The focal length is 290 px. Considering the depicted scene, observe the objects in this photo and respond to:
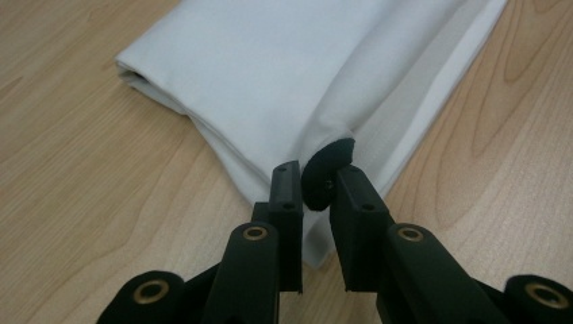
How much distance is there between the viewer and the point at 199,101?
5.79 inches

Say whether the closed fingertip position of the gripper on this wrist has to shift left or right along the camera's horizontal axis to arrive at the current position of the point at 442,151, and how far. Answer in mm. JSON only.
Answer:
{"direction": "right", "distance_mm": 63}

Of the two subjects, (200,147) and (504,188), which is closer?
(504,188)

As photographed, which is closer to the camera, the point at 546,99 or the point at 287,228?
the point at 287,228

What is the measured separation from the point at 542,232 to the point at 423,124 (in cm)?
6.3

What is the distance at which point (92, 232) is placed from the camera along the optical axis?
0.142m

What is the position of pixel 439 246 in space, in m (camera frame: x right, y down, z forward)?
(0.034, 0.019, 0.064)

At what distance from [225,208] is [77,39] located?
18.9 cm

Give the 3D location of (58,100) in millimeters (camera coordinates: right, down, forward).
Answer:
(-148, -40, 190)

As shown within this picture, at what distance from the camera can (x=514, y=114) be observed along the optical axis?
0.457 ft

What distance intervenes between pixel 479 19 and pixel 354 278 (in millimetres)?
172

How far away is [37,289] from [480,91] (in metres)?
0.234

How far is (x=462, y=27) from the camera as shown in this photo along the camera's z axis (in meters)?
0.164

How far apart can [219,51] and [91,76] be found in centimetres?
9.9

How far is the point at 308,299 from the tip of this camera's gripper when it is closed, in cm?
4.8

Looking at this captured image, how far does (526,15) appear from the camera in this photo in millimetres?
166

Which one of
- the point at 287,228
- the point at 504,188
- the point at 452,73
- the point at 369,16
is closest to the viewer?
the point at 287,228

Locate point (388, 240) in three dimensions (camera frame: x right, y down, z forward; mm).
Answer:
(23, 18, 66)

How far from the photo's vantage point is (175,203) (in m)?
0.143

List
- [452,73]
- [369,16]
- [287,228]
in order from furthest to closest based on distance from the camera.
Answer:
1. [369,16]
2. [452,73]
3. [287,228]

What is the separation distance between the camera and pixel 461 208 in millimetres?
123

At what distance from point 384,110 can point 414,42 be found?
0.041 m

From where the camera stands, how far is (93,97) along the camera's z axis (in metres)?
0.186

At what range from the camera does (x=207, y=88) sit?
0.501 feet

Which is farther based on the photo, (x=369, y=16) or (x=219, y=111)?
(x=369, y=16)

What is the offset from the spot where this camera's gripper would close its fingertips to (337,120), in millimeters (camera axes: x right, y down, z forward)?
(12, -24, 14)

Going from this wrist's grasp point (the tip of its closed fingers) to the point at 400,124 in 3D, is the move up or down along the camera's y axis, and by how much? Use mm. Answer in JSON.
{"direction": "up", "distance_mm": 24}
